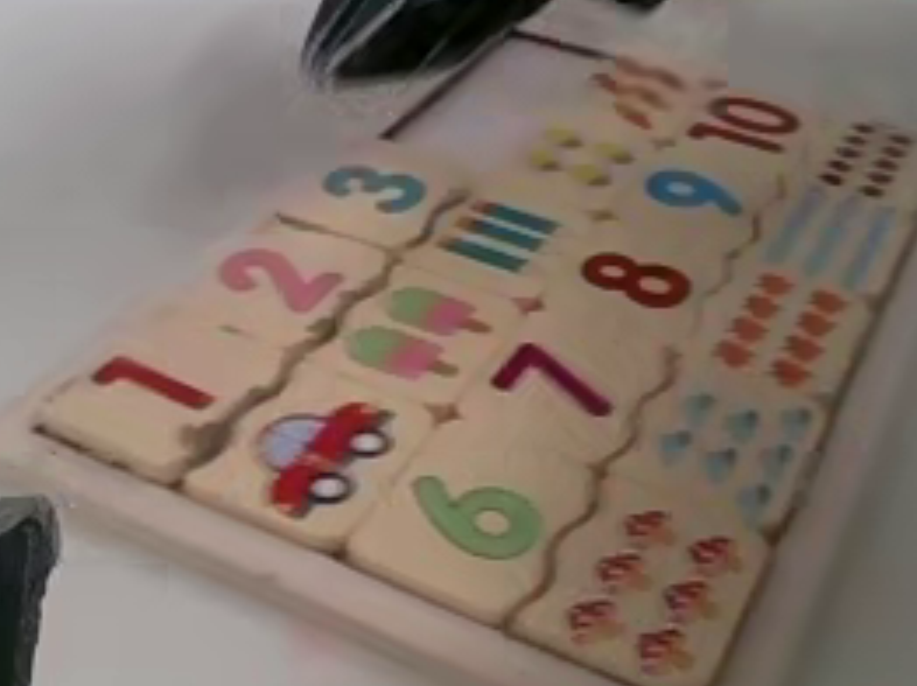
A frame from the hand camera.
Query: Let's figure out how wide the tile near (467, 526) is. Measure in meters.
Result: About 0.026m
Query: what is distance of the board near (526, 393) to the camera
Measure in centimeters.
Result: About 23.7cm
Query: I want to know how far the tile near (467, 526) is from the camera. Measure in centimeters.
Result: About 21.1cm
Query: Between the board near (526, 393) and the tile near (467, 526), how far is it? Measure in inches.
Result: About 1.4in
